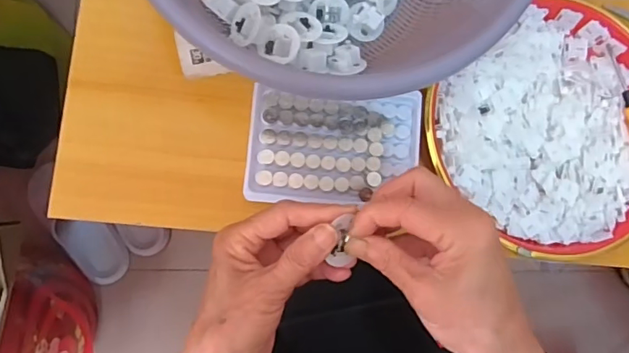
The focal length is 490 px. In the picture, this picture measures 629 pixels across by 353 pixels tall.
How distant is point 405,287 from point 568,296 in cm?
81.7

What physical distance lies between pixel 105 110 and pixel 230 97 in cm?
9.6

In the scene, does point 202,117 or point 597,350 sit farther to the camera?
point 597,350

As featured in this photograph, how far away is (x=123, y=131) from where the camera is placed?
0.378m

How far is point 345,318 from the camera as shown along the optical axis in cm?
46.5

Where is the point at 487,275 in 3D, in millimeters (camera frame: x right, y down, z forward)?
(92, 53, 261)

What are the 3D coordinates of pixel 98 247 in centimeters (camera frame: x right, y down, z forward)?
(-35.7, 11.8, 81.2)

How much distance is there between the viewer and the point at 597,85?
0.420m

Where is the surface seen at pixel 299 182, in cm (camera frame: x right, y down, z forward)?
(-1.1, 0.5, 36.0)

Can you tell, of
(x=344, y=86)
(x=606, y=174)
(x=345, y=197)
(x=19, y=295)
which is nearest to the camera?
(x=344, y=86)

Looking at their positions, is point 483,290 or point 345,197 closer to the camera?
point 483,290

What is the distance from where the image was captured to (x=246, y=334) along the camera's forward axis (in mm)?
265

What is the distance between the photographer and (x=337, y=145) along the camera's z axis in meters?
0.368

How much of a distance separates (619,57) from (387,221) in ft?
1.015

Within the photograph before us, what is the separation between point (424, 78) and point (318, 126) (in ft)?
0.293

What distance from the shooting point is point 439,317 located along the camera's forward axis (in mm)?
267

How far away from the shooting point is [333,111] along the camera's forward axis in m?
0.371

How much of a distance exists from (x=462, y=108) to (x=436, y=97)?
2.3 cm

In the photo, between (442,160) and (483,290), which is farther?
(442,160)

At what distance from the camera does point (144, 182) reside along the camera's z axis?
1.233 ft

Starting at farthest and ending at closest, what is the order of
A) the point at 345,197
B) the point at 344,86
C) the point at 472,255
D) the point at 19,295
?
the point at 19,295
the point at 345,197
the point at 344,86
the point at 472,255

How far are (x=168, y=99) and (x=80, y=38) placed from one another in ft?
0.269

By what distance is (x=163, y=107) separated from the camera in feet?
1.276
